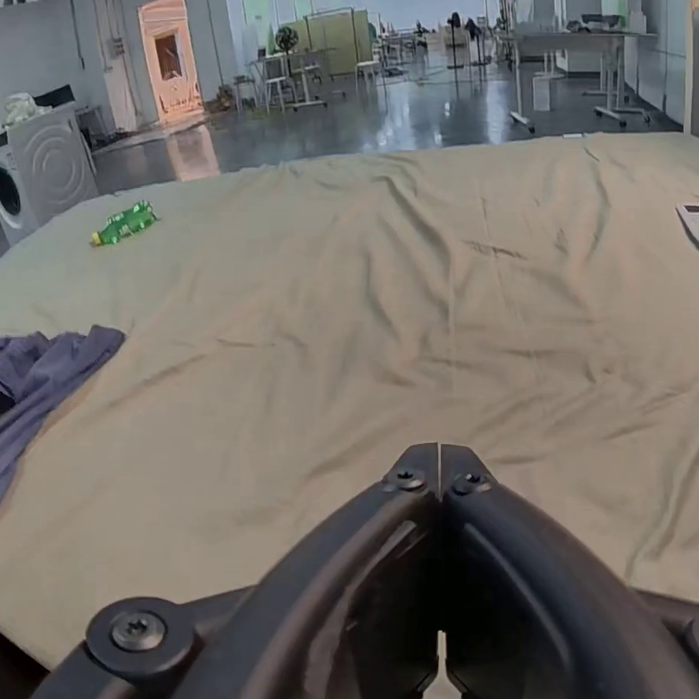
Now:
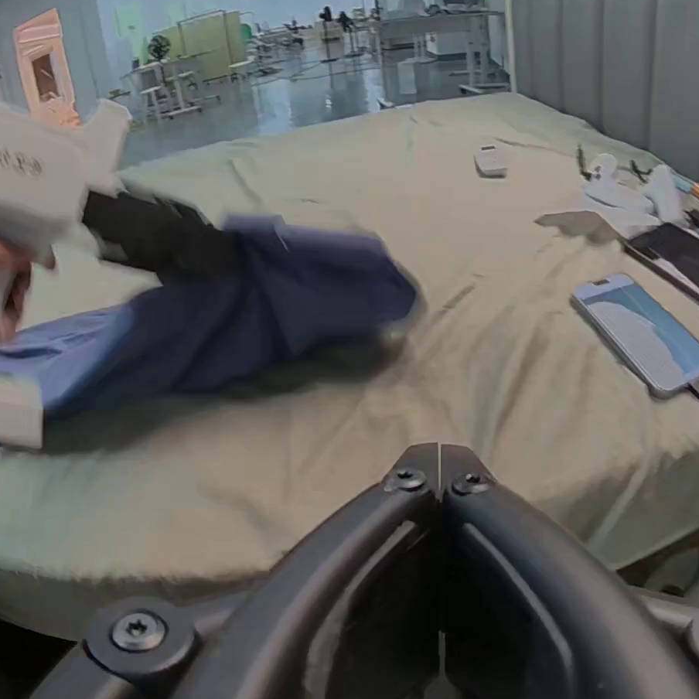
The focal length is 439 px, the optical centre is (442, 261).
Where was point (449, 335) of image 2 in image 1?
out of view
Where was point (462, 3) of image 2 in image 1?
[602, 22]
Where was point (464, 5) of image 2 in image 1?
[605, 24]
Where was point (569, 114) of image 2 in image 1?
out of view
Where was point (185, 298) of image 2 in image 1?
moved
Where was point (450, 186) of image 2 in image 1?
[666, 257]
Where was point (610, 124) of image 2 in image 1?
out of view
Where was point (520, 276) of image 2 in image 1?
out of view
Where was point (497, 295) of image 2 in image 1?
out of view
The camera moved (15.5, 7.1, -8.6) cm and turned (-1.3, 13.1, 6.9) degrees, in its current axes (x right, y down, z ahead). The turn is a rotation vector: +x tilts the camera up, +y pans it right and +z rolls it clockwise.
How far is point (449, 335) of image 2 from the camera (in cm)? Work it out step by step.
In image 1: out of view, so can't triangulate
Depth ≈ 39.8 cm
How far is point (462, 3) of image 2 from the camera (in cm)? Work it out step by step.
In image 1: (602, 22)
Lens distortion: too large to triangulate
Depth ≈ 334.1 cm
